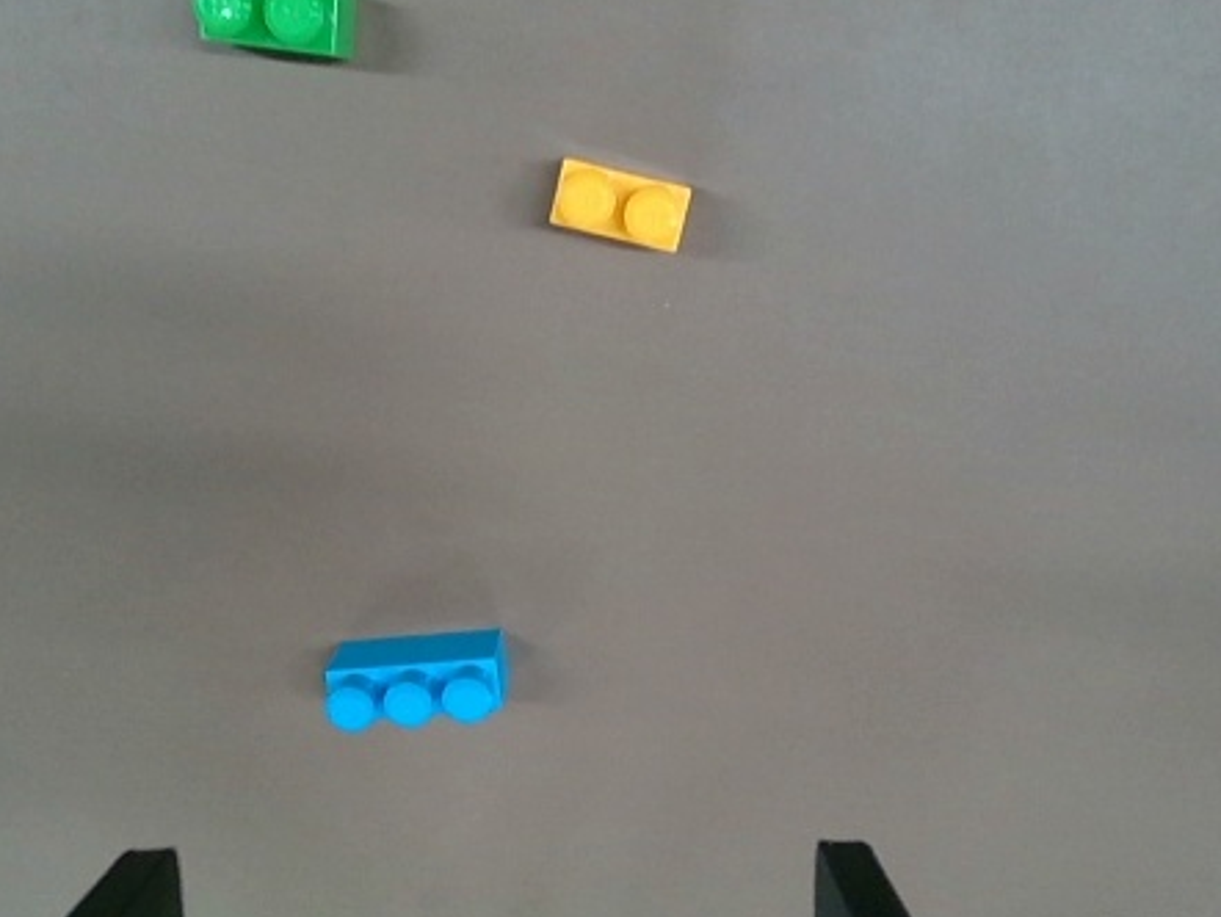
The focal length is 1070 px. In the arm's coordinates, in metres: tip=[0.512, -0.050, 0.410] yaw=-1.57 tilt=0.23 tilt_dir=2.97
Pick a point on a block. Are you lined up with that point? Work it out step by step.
Block: pixel (407, 680)
Where the gripper would land: (581, 333)
Error right in the picture ~ -0.096 m
Error up in the picture ~ -0.181 m
Picture right, in the arm's axes = (cos(yaw), sin(yaw)) = (cos(-1.57), sin(-1.57)) = (0.001, -1.000)
Picture up, in the arm's axes = (-sin(yaw), cos(yaw)) = (1.000, 0.001)
Move = error right * picture right + error up * picture up = -0.096 * (0.001, -1.000) + (-0.181) * (1.000, 0.001) = (-0.181, 0.096) m
Goal = tip + move = (0.512, -0.050) + (-0.181, 0.096) = (0.331, 0.046) m
Length of the move = sqrt((-0.181)**2 + 0.096**2) = 0.205 m
Lined up (within 0.02 m)? 0.205 >= 0.02, so no
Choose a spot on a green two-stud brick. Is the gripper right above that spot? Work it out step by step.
Green two-stud brick: pixel (302, 17)
Where the gripper would land: (581, 333)
Error right in the picture ~ -0.120 m
Error up in the picture ~ 0.153 m
Picture right, in the arm's axes = (cos(yaw), sin(yaw)) = (cos(-1.57), sin(-1.57)) = (0.001, -1.000)
Picture up, in the arm's axes = (-sin(yaw), cos(yaw)) = (1.000, 0.001)
Move = error right * picture right + error up * picture up = -0.120 * (0.001, -1.000) + 0.153 * (1.000, 0.001) = (0.153, 0.120) m
Goal = tip + move = (0.512, -0.050) + (0.153, 0.120) = (0.665, 0.070) m
Length of the move = sqrt(0.153**2 + 0.120**2) = 0.194 m
Lined up (within 0.02 m)? 0.194 >= 0.02, so no
